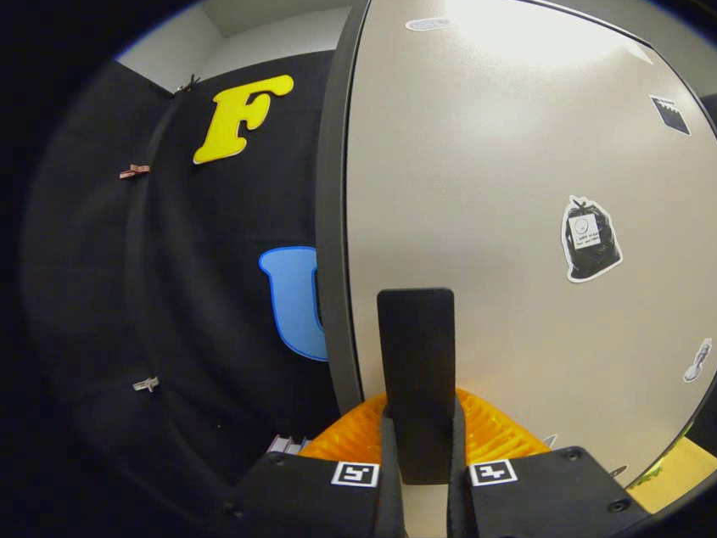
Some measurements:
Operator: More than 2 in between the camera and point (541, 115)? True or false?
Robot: true
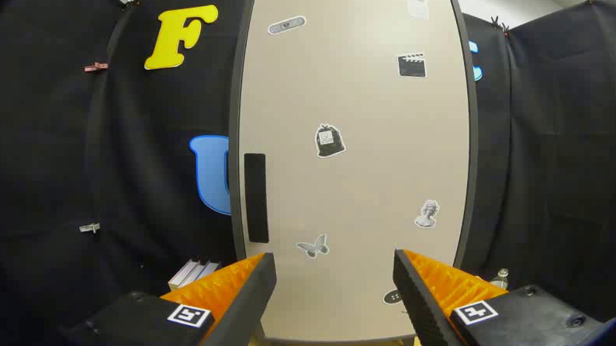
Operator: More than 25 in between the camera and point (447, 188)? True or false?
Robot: false
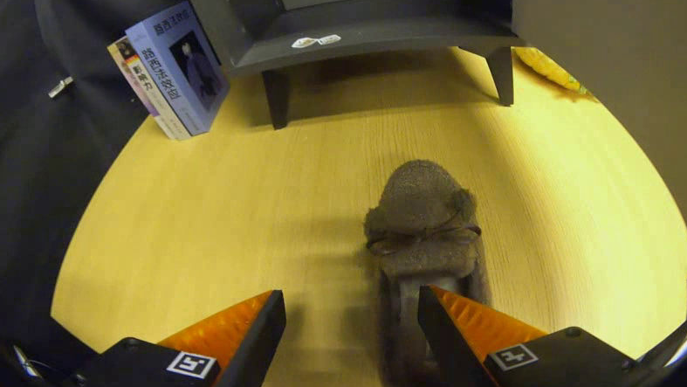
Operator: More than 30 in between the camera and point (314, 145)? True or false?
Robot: false
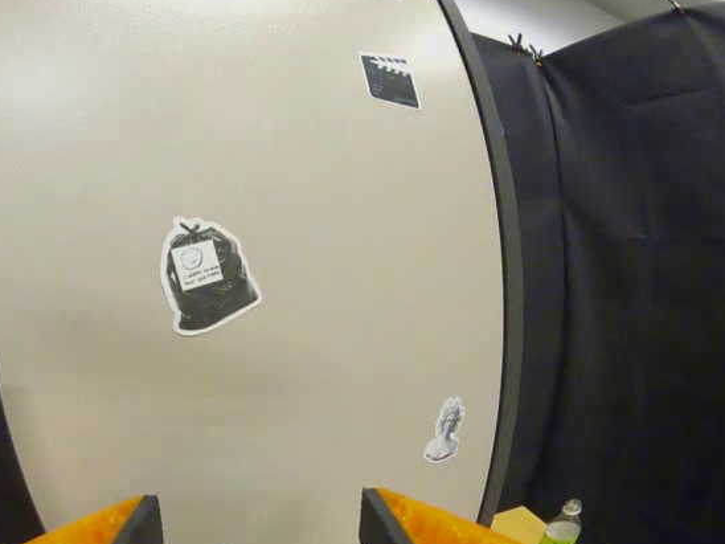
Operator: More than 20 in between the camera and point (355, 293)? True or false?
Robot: false
